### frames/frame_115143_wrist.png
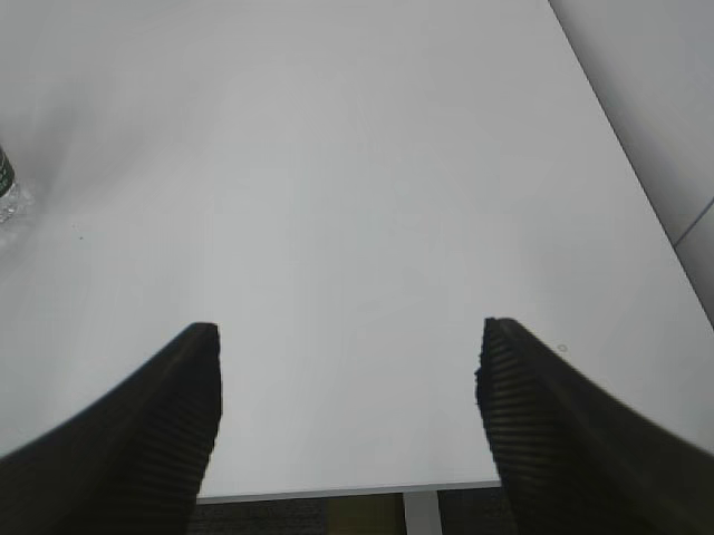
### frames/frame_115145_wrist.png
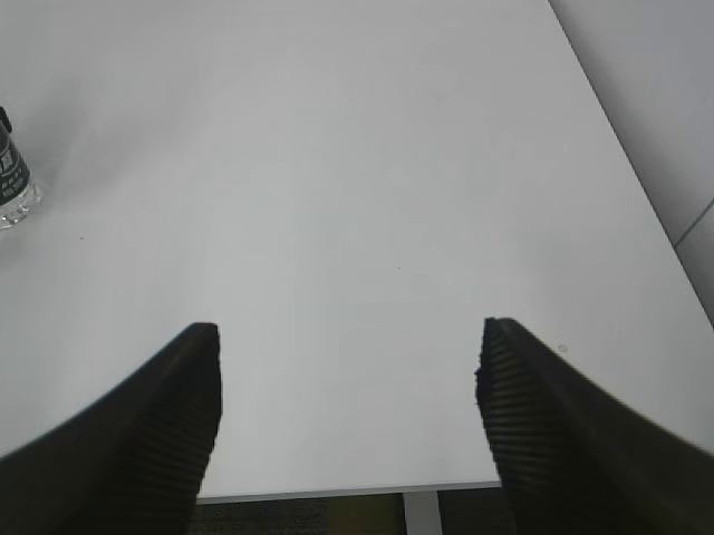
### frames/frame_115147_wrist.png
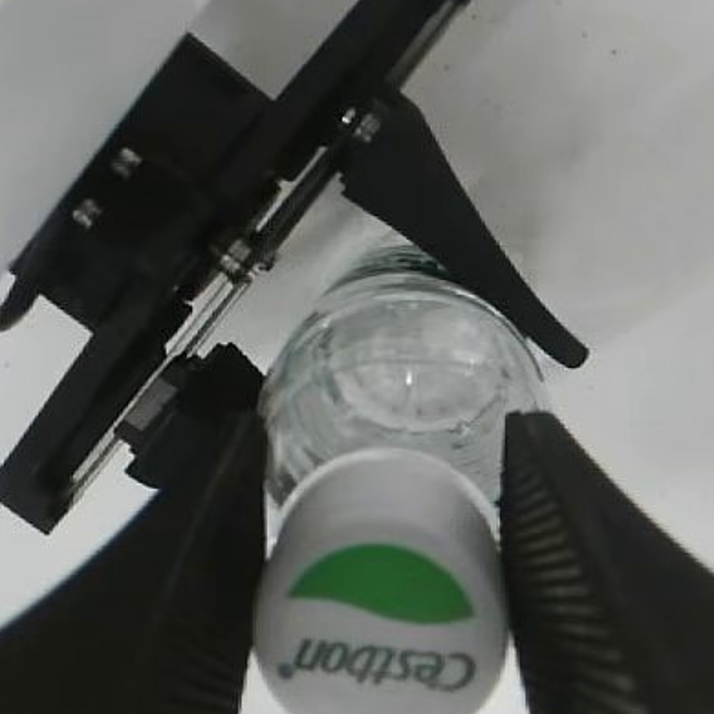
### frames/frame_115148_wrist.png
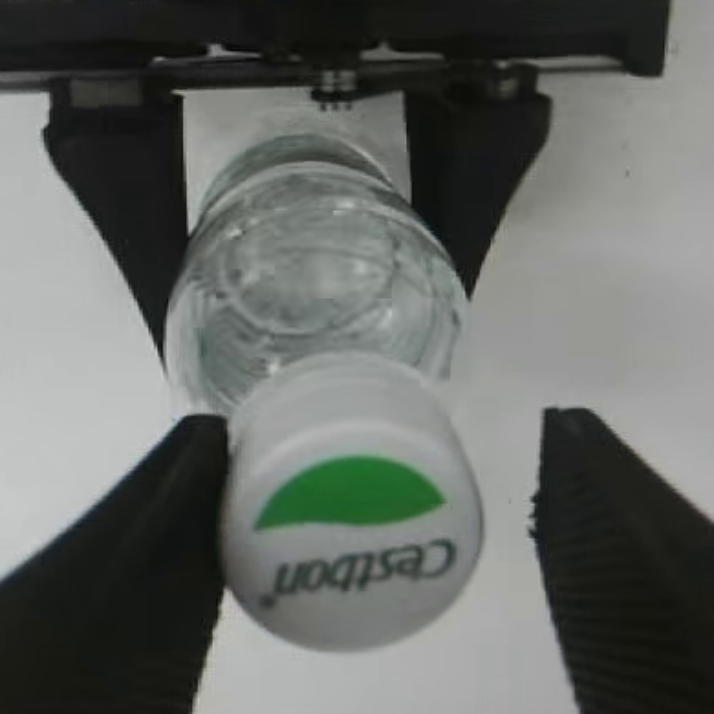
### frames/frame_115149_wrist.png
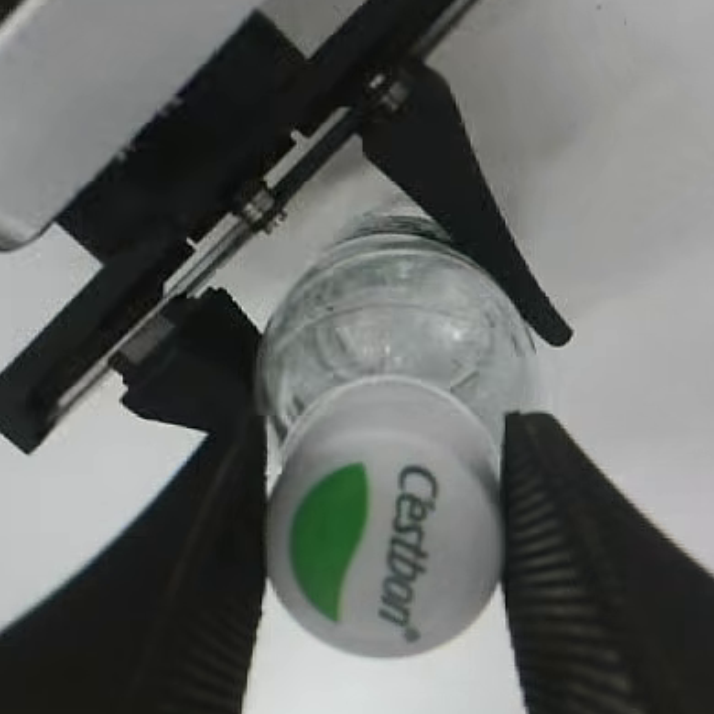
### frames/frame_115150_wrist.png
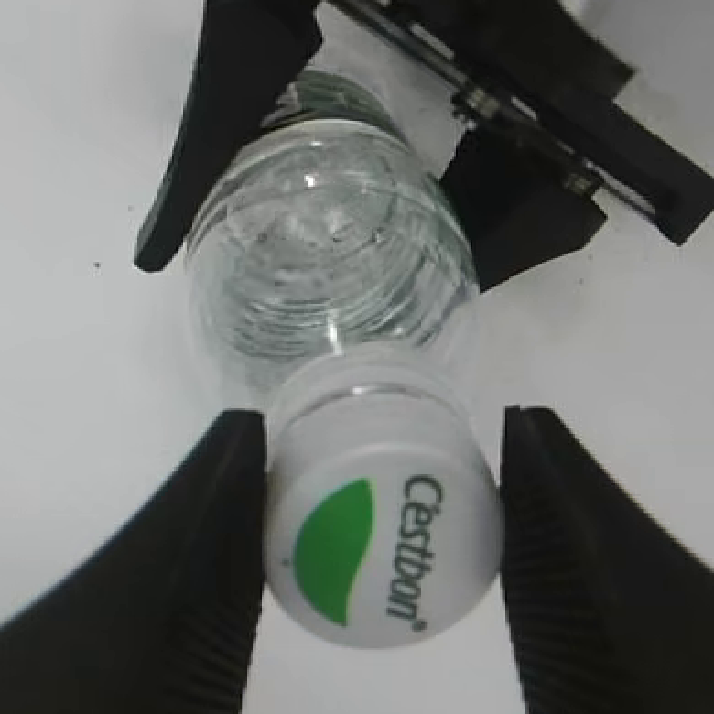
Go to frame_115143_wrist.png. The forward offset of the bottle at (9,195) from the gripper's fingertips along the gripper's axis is 316 mm.
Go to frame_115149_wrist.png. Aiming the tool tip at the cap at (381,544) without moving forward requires 1 mm left and 4 mm down.
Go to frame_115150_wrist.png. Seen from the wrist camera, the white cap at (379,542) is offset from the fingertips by 1 mm left.
